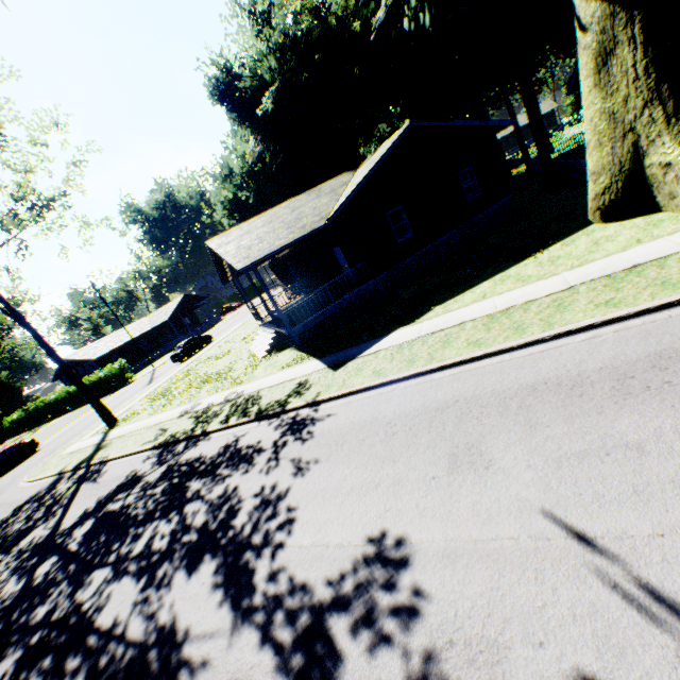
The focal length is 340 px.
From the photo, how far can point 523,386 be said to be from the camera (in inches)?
245

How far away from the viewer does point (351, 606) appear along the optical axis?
4.17 m

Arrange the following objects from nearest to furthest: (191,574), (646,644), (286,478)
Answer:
(646,644) < (191,574) < (286,478)

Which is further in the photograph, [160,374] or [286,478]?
[160,374]

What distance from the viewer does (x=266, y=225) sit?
17.4 meters

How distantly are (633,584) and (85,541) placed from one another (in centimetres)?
1181

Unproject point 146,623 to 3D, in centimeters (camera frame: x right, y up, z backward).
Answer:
(-317, -463, -555)

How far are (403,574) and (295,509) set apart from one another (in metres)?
2.59

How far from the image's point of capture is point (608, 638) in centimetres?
288

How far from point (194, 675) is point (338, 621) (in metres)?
2.08

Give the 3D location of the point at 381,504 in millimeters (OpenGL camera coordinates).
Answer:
(662, -2588, -5359)

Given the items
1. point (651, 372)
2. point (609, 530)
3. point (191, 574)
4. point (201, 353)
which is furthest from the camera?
point (201, 353)

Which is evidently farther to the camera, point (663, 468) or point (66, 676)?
point (66, 676)

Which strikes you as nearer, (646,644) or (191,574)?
(646,644)

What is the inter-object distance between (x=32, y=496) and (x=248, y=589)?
17583 mm

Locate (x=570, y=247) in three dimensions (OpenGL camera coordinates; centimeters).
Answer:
(749, 303, -1107)

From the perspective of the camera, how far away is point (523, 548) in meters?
3.80

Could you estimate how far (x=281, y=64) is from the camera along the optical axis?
26.8 m

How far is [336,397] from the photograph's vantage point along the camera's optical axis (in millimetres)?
9531

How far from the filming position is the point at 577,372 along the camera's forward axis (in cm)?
585

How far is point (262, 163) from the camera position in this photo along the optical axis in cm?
2766

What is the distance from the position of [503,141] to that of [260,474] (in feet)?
310

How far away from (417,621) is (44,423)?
6399cm
